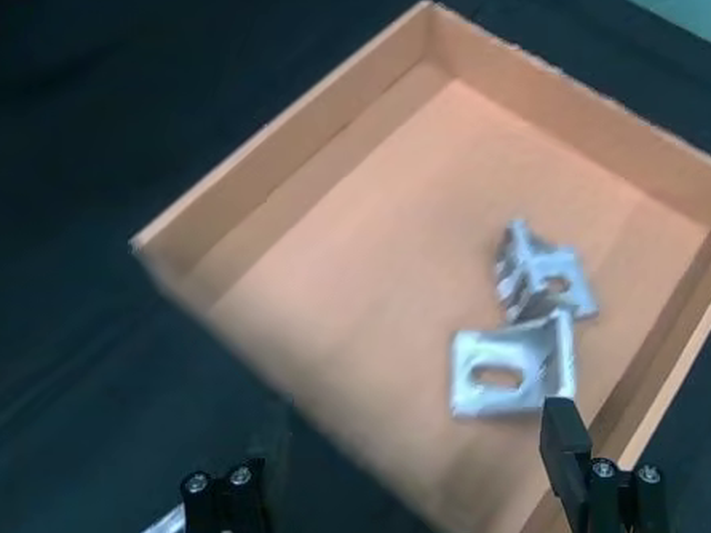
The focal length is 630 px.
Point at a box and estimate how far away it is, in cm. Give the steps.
Location: (334, 246)
Endpoints: (328, 433), (569, 78)
Size in pixels = √((569 − 328)² + (433 − 78)²) = 429 px
True size ≈ 20.4 cm
Distance from the camera = focal length × true size / size in pixels = 630 × 20.4 / 429 = 30.0 cm
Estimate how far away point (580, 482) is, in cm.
13.7
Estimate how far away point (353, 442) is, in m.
0.254
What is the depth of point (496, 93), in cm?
34.6
